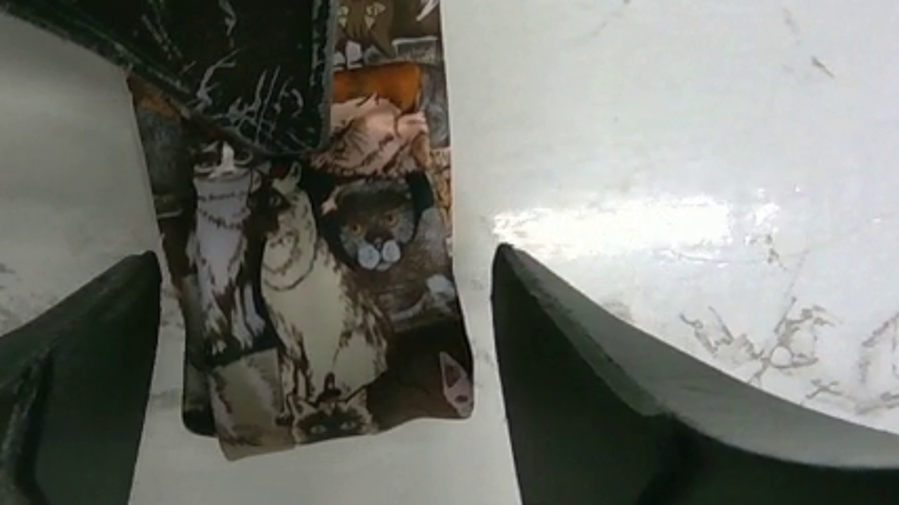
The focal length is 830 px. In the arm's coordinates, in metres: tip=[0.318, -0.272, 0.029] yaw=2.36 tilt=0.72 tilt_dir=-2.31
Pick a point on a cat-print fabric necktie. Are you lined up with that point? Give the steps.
Cat-print fabric necktie: pixel (308, 266)
Going straight down, the gripper lands at: (322, 272)
Offset right in the picture ≈ -0.002 m
Offset up in the picture ≈ 0.004 m
Picture right, in the arm's axes = (cos(yaw), sin(yaw)) = (cos(2.36), sin(2.36)) = (-0.710, 0.704)
Picture up, in the arm's axes = (-sin(yaw), cos(yaw)) = (-0.704, -0.710)
Move = offset right × picture right + offset up × picture up = -0.002 × (-0.710, 0.704) + 0.004 × (-0.704, -0.710) = (-0.001, -0.004) m
Target = tip + move = (0.318, -0.272) + (-0.001, -0.004) = (0.317, -0.276) m
Length of the move = √((-0.001)² + (-0.004)²) = 0.004 m
Lined up (within 0.02 m)? 0.004 < 0.02, so yes
